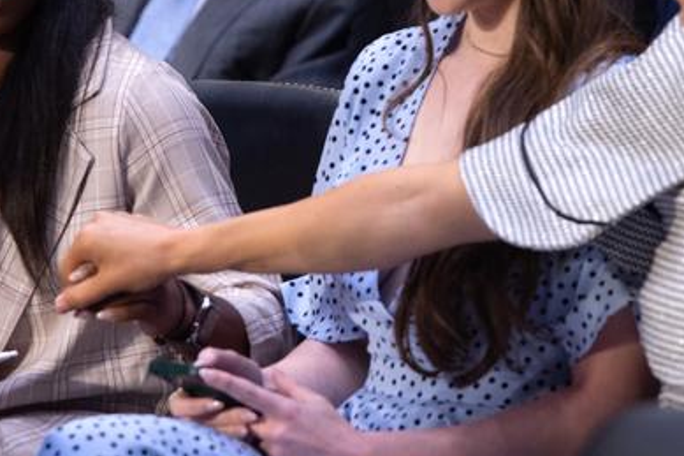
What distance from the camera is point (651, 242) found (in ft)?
13.2

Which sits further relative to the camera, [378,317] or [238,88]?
[238,88]

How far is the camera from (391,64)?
4709 millimetres

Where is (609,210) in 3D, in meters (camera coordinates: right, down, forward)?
(0.23, -0.02, 3.81)

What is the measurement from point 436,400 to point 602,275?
28 cm

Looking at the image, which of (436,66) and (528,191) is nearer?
(528,191)

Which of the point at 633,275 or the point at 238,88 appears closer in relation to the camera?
the point at 633,275

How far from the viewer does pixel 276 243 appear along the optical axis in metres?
3.94

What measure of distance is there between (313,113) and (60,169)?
1.98 ft

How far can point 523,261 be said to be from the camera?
4.18 m

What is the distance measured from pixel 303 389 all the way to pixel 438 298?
0.62 ft

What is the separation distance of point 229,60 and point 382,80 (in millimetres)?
2299

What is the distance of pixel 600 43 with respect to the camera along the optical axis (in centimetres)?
430

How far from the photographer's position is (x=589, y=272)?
163 inches

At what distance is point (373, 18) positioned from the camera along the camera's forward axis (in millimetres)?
6566

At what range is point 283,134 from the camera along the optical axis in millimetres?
5273

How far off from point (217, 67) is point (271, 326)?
234 cm

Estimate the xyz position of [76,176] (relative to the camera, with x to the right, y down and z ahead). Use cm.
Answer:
(-28, -5, 468)

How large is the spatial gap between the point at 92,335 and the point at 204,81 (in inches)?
34.7

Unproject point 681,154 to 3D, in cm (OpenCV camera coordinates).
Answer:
(30, -6, 385)

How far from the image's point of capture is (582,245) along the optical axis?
13.6 ft
